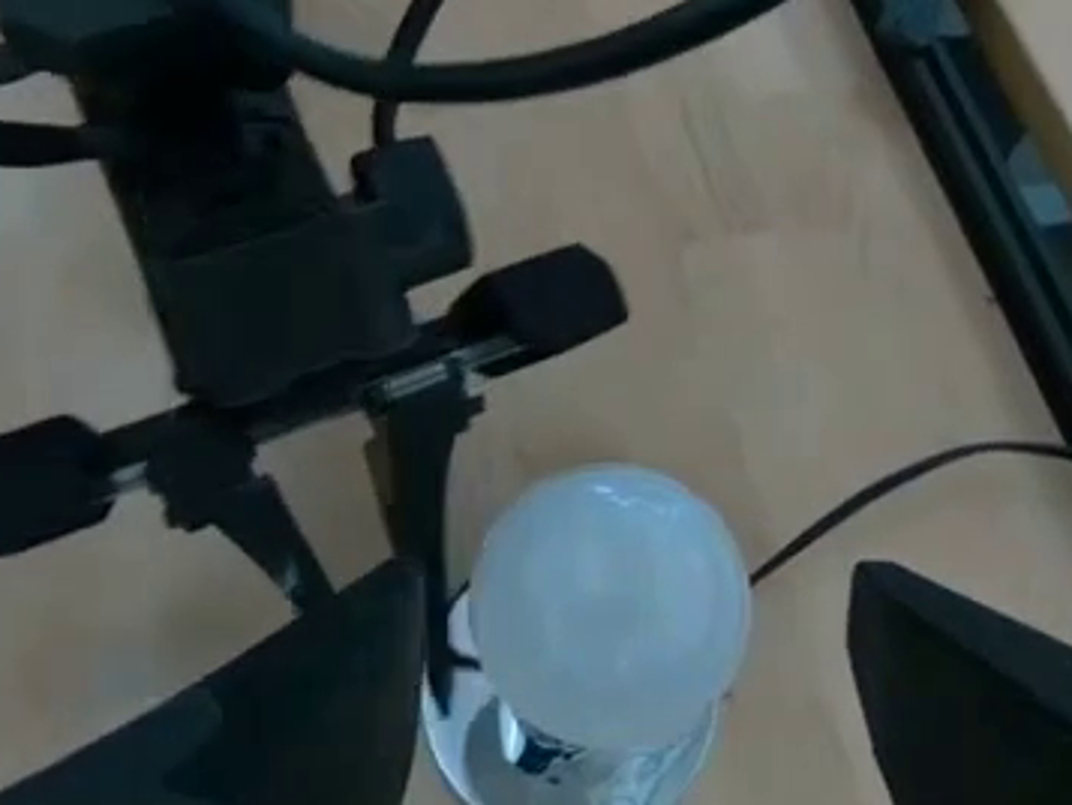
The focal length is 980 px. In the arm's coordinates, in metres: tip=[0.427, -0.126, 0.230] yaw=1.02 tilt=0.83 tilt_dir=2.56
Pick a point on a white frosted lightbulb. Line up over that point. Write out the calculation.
White frosted lightbulb: pixel (608, 581)
Where the gripper would land: (575, 735)
Gap right in the image ≈ 0.006 m
Gap up in the image ≈ 0.029 m
Image right, in the arm's axes = (cos(yaw), sin(yaw)) = (cos(1.02), sin(1.02)) = (0.523, 0.852)
Image up, in the arm's axes = (-sin(yaw), cos(yaw)) = (-0.852, 0.523)
Move = gap right × image right + gap up × image up = 0.006 × (0.523, 0.852) + 0.029 × (-0.852, 0.523) = (-0.022, 0.020) m
Target = tip + move = (0.427, -0.126) + (-0.022, 0.020) = (0.405, -0.106) m
Length of the move = √((-0.022)² + 0.020²) = 0.030 m
Lined up to begin with (within 0.02 m)? 0.030 ≥ 0.02, so no
